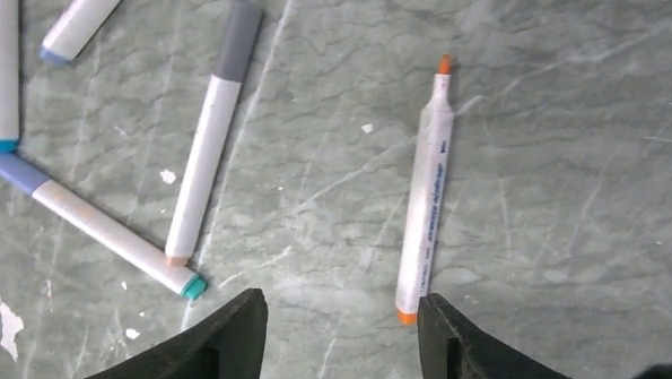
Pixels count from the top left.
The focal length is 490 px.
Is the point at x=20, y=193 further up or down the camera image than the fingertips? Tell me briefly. In the camera image, the point at x=20, y=193 appears further up.
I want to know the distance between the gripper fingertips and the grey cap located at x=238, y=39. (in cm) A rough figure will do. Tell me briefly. Roughly 12 cm.
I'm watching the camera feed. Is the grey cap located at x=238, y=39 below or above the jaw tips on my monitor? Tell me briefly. The grey cap located at x=238, y=39 appears above the jaw tips in the picture.
